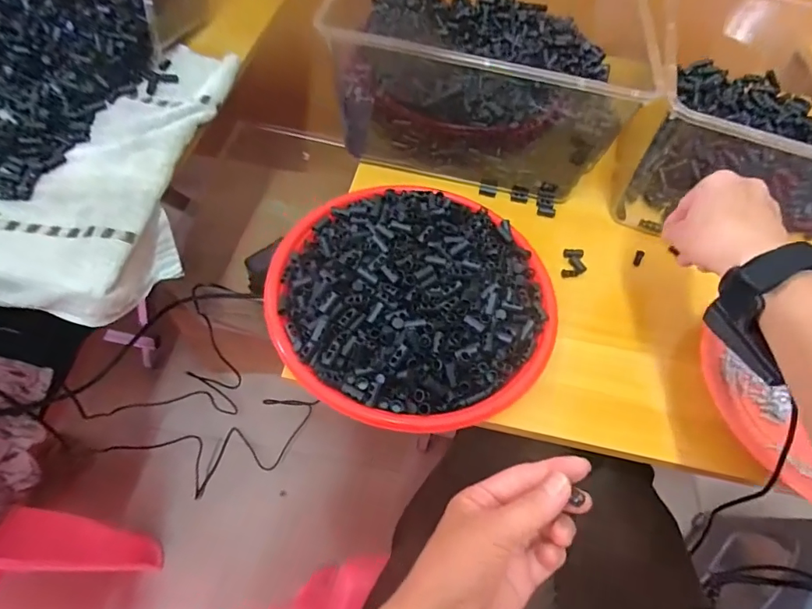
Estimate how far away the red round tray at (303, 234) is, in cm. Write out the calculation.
Edge pixels: (264, 309), (556, 309)
Physical size ~ 24.6 cm
Apparent size = 556 - 264 = 292 px
Focal length ~ 460 px
Depth = focal length * physical size / apparent size = 460 * 24.6 / 292 = 38.8 cm
